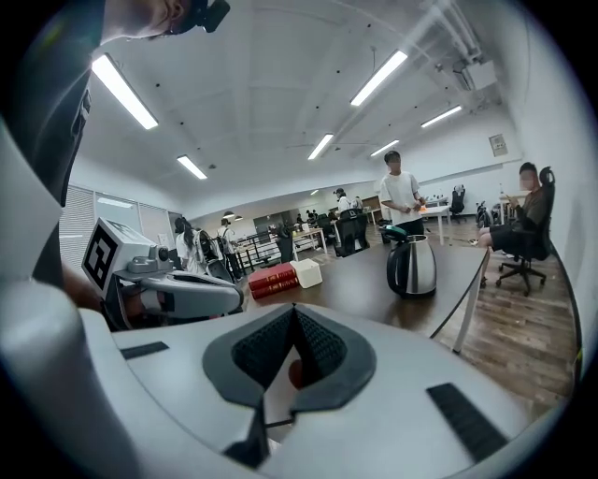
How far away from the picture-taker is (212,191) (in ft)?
13.022

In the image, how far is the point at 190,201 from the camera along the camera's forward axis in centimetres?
378.5

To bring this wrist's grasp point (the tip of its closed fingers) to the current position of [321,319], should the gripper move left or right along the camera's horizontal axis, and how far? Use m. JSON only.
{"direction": "right", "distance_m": 0.023}

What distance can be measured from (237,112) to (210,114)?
0.575 metres

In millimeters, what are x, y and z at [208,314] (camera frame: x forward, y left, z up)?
(118, 88, -80)

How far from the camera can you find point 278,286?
0.774m

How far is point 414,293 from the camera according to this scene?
0.385m

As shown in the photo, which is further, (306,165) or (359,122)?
(306,165)

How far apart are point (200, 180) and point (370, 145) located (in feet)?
20.126

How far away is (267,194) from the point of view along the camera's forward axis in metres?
4.460

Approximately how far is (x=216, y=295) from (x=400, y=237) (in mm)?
480

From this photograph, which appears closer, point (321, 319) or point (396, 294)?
point (321, 319)

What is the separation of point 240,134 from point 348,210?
129.07 inches

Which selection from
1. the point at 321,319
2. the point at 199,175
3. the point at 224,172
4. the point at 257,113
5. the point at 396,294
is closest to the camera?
the point at 321,319

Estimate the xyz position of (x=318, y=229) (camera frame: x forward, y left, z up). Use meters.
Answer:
(3.916, -0.610, 0.156)

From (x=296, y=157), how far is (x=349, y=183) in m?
2.390

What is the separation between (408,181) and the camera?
164.0cm

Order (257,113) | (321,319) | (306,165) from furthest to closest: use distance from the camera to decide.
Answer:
1. (306,165)
2. (257,113)
3. (321,319)

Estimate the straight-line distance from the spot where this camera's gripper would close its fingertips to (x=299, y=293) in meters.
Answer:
0.648

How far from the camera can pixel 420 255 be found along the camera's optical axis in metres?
0.370

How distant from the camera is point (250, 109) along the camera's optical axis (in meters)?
2.357

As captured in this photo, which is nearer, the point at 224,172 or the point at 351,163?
the point at 224,172

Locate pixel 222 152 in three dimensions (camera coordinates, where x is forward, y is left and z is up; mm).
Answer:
(3445, 2116, 2396)

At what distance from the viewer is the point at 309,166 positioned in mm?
4792

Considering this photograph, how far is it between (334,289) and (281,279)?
0.299 metres

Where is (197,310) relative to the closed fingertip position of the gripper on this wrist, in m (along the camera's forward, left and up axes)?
(0.006, 0.090, -0.021)

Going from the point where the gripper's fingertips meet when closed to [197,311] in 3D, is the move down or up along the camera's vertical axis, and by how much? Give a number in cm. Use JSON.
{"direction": "down", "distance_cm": 2.2}
